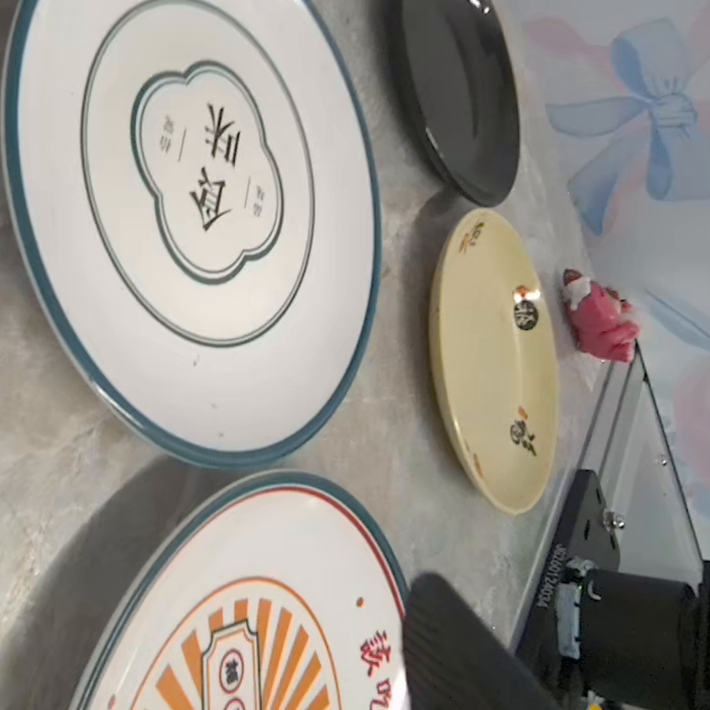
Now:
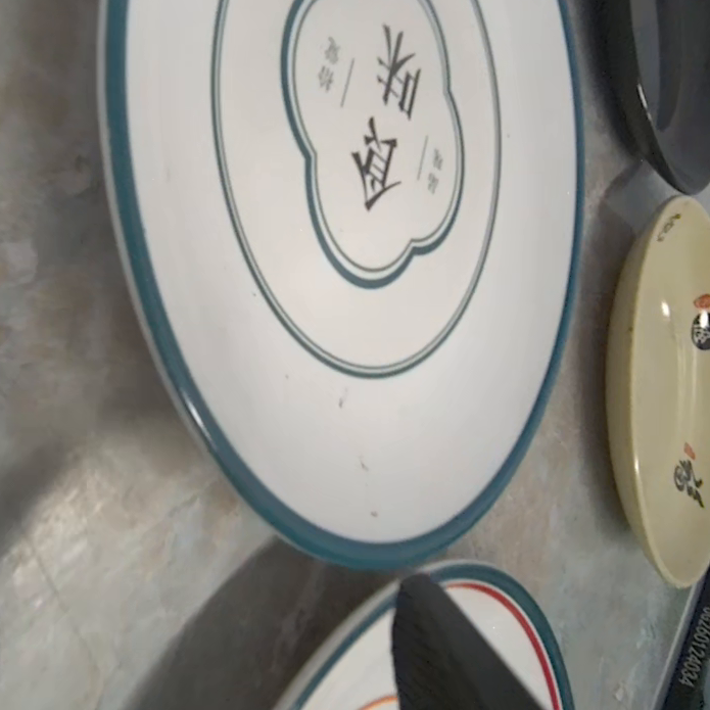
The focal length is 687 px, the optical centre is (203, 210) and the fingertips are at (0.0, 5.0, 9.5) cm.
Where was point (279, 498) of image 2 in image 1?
[153, 422]
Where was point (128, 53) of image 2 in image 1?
[20, 138]
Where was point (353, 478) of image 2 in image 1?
[206, 412]
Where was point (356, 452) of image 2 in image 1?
[207, 395]
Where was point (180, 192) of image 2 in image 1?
[64, 224]
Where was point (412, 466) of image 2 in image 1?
[251, 405]
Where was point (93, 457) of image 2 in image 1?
[17, 399]
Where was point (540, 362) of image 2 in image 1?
[353, 332]
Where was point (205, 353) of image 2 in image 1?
[92, 331]
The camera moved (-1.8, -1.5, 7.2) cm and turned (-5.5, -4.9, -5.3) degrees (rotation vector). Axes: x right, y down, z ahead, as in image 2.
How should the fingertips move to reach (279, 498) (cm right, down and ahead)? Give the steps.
In image 1: (153, 422)
Lens distortion: small
With the camera's turn undone = (153, 422) rotated by (5.5, 4.9, 5.3) degrees = (196, 348)
Shift in y = 348 - 498 = -150 px
Pixels from centre = 348 - 210 = 138 px
Depth = (focal length · move down - pixels from centre · move ahead) / shift = (687 · (-1.5) - 138 · 7.2) / (-150) = (-1030.5 - 993.6) / (-150) = -2024.1 / (-150) = 13.5 cm
Right of the camera ≈ 1.5 cm
Down from the camera ≈ 5.3 cm
From the fingertips = (right, down, depth) - fingertips = (1.5, 5.3, 13.5) - (0.0, 5.0, 9.5) = (1.5, 0.3, 4.0) cm
Between the fingers? no
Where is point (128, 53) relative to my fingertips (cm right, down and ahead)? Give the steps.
In image 1: (20, 138)
Lens distortion: small
With the camera's turn undone = (20, 138) rotated by (5.5, 4.9, 5.3) degrees = (90, 58)
Shift in x = 90 - 128 = -38 px
Pixels from centre = 90 - 203 = -113 px
Depth = (focal length · move right - pixels from centre · move ahead) / shift = (687 · (-1.8) - (-113) · 7.2) / (-38) = (-1236.6 - (-813.6)) / (-38) = -423 / (-38) = 11.1 cm
Right of the camera ≈ -1.2 cm
Down from the camera ≈ -2.4 cm
From the fingertips = (right, down, depth) - fingertips = (-1.2, -2.4, 11.1) - (0.0, 5.0, 9.5) = (-1.2, -7.4, 1.6) cm
Between the fingers? no
